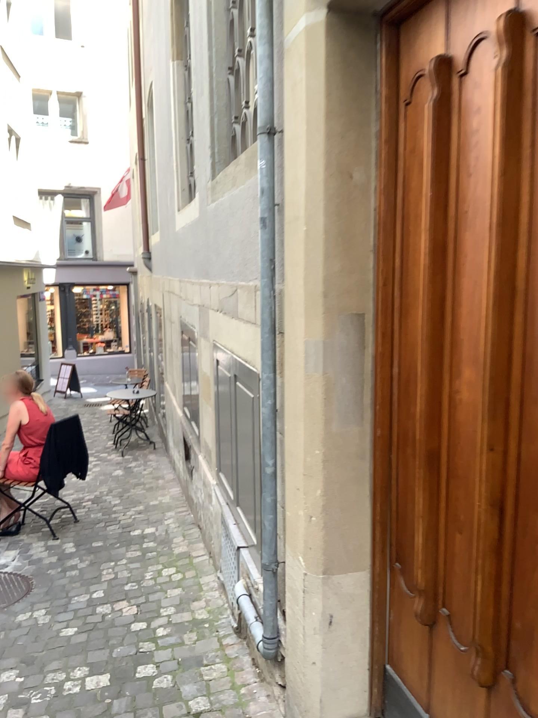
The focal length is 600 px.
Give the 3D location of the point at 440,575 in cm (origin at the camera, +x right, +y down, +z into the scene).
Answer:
(44, 56, 155)

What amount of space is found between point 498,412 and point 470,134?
621 mm

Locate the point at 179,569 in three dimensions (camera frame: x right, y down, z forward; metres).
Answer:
(-0.55, 1.28, 3.61)

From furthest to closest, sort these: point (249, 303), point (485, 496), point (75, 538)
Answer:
point (75, 538), point (249, 303), point (485, 496)

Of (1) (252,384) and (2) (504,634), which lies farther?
(1) (252,384)

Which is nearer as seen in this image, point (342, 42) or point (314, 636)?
point (342, 42)

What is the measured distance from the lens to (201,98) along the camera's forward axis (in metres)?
3.57

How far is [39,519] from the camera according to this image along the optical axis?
15.4ft

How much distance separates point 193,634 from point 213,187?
229 cm

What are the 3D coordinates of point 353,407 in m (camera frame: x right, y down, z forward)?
(0.25, 0.15, 1.79)

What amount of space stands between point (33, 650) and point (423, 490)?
2200 millimetres

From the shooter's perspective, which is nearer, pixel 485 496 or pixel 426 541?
pixel 485 496

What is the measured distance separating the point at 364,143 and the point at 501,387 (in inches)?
32.5

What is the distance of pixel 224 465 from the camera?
3172 mm

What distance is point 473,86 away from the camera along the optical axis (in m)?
1.33

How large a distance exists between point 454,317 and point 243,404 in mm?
1356

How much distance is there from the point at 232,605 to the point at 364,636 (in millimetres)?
1097

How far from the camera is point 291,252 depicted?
71.2 inches

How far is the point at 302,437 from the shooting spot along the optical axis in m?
1.80

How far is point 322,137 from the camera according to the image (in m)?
1.65

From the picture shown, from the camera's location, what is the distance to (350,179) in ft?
5.54

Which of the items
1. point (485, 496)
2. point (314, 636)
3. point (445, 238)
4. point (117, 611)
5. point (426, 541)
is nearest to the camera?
point (485, 496)

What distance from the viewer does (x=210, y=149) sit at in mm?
3434
